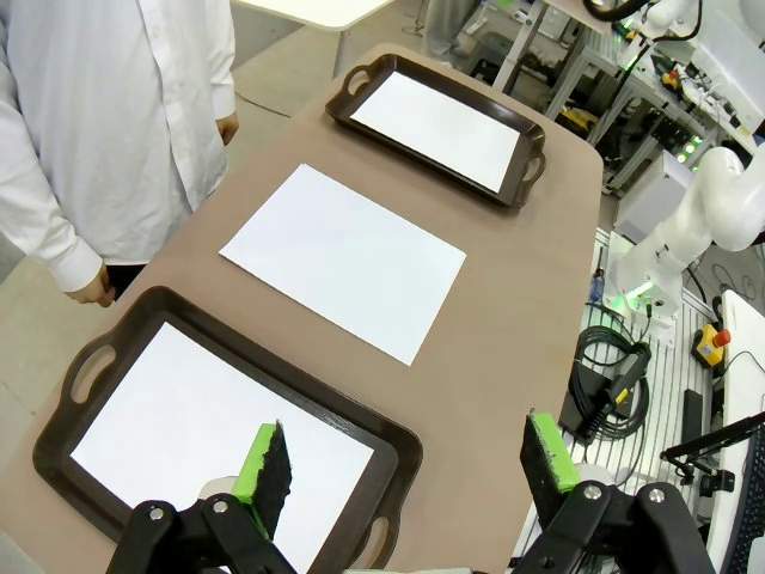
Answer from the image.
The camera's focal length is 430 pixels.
Question: What is the depth value of the tray @ 384,484 in centimetres? No need to be exact. Number only.
Answer: 47

Question: What is the true length of the paper @ 323,244, not its size in pixels in centimetres? No need to be exact. Number only.
Answer: 29

Question: Report the point-to-point distance between the tray @ 384,484 and the paper @ 323,244. In centimetres, please. No need to be exact. Number only.
Answer: 33

Question: What distance separates the paper @ 323,244 from the camera in centimetres? No need to be exact. Number only.
Answer: 61

